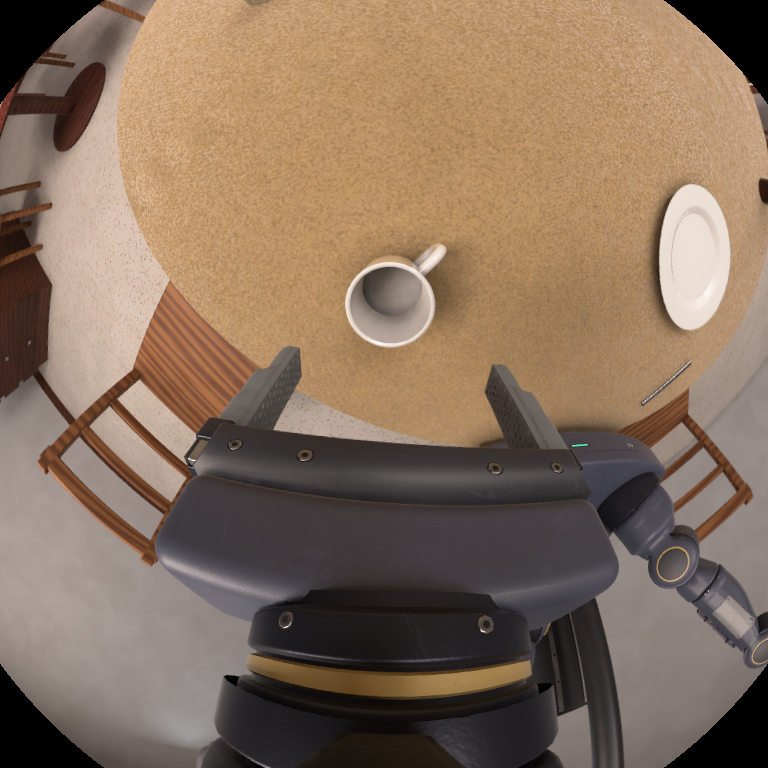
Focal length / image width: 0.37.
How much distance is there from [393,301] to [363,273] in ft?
0.327

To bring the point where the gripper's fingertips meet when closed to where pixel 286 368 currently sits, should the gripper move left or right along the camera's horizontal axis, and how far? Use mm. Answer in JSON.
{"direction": "left", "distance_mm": 56}

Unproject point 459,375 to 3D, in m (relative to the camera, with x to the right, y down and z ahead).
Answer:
(0.106, -0.012, 0.394)

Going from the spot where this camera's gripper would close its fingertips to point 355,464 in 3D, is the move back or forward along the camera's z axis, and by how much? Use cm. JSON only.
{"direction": "back", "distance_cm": 9.4}

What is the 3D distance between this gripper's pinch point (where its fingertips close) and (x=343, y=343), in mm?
228

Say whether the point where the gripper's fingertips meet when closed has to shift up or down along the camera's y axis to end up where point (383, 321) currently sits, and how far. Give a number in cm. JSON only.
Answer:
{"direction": "up", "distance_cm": 6.5}

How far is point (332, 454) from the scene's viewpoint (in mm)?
72

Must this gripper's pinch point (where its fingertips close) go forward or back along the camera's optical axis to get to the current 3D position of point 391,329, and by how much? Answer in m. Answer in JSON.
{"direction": "forward", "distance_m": 0.148}

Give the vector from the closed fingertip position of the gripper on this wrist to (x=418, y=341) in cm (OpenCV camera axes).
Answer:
(3.9, -4.8, 20.8)

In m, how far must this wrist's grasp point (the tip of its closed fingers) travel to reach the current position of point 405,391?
0.251

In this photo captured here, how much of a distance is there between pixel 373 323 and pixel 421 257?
0.091 metres

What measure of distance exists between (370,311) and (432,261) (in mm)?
111

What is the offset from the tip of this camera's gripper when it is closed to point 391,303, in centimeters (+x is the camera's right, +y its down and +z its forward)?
(0.2, -9.0, 17.7)

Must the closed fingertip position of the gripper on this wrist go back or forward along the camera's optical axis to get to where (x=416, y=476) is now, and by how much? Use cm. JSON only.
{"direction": "back", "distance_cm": 9.6}

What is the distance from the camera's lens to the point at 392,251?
1.024 ft

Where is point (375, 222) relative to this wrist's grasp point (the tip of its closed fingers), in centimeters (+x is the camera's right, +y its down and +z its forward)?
(-1.7, -17.8, 13.1)

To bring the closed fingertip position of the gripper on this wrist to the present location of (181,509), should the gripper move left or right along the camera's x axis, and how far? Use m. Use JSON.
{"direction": "left", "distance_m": 0.053}

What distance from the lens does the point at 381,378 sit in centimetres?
40.4

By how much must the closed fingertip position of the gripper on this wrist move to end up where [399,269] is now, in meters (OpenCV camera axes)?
(0.011, -0.126, 0.154)

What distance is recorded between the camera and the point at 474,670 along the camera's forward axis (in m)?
0.025
